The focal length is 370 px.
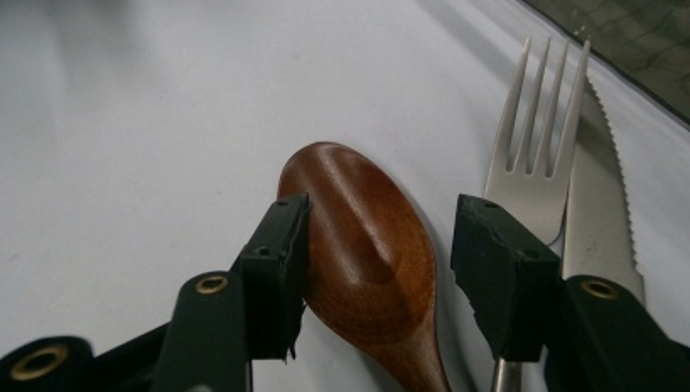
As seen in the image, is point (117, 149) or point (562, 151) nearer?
point (562, 151)

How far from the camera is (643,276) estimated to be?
9.9cm

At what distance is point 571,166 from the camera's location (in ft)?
0.372

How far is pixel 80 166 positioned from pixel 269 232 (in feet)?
0.447

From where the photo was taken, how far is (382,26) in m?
0.159

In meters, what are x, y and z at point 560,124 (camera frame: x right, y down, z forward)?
(0.072, -0.024, 0.121)

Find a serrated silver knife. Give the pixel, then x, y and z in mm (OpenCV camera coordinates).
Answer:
[604, 213], at (75, 5, 106)

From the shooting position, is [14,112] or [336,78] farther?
[14,112]

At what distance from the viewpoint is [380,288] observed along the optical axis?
96 millimetres

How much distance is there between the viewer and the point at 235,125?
153 mm

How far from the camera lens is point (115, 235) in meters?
0.142

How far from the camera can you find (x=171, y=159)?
0.153m

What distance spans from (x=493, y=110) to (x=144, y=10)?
19.5 centimetres

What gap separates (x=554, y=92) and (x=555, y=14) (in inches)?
1.28

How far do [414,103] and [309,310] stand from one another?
83mm

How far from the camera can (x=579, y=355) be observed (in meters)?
0.056

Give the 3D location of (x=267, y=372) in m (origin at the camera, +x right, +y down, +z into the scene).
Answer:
(-0.023, 0.053, 0.109)

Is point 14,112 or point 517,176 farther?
point 14,112

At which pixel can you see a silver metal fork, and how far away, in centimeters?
[532, 198], 11.2 centimeters

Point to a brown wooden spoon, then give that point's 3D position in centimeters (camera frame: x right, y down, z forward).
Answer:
[360,245], at (0.4, 1.4, 10.0)
